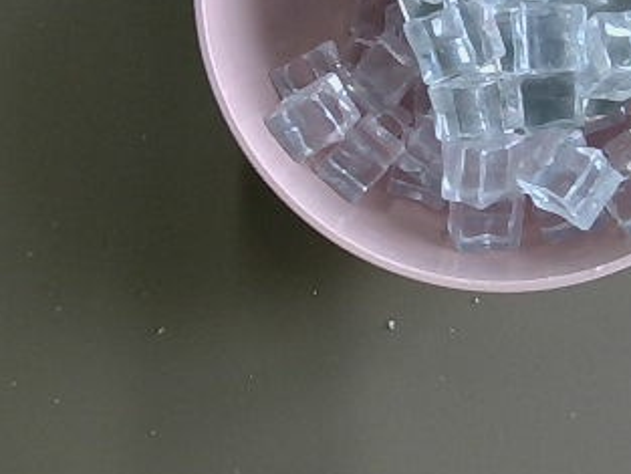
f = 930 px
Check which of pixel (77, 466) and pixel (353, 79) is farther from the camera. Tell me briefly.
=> I think pixel (77, 466).
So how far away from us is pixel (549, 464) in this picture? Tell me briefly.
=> 38.7 centimeters.
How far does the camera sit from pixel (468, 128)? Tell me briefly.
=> 30.9 centimeters or so.
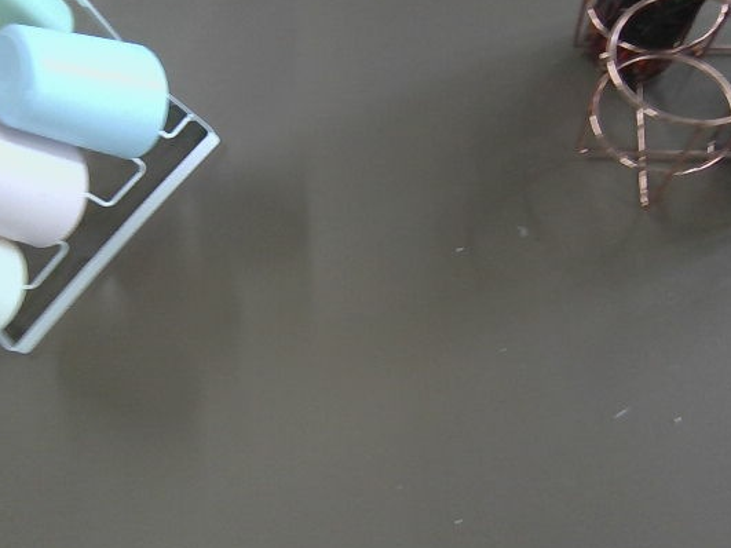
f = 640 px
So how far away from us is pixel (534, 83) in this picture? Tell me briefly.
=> 48.0 centimeters.
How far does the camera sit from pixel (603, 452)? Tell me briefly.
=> 39.7 centimeters or so.
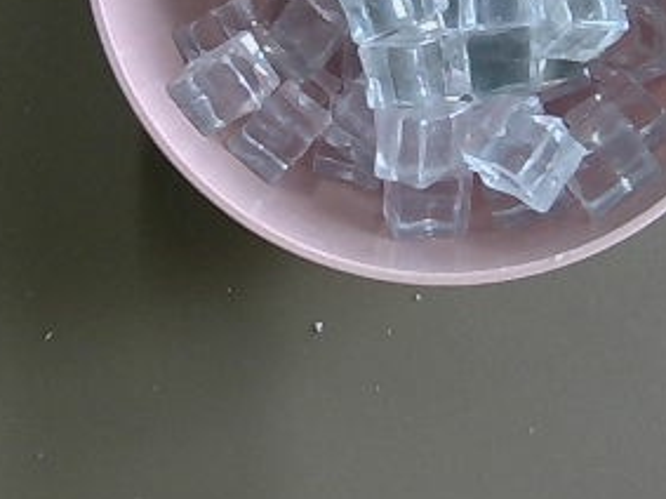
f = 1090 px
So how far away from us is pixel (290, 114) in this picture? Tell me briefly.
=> 33.7 centimeters.
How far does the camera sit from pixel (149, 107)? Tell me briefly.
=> 30.4 centimeters or so.
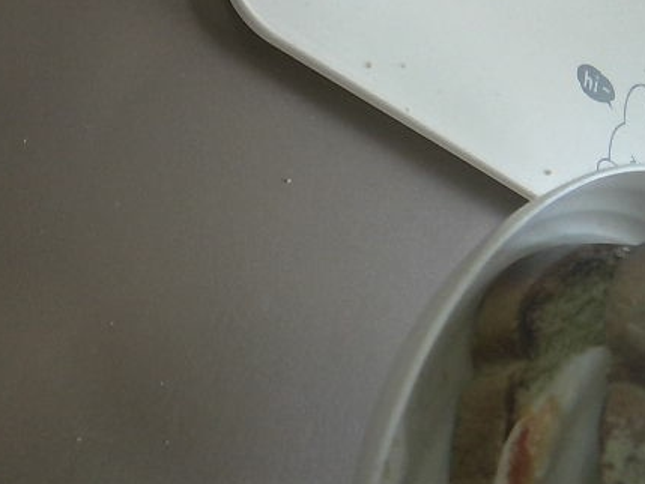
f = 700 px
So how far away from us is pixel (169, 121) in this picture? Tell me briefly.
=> 24.5 centimeters.
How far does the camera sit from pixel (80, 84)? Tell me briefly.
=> 23.0 centimeters or so.
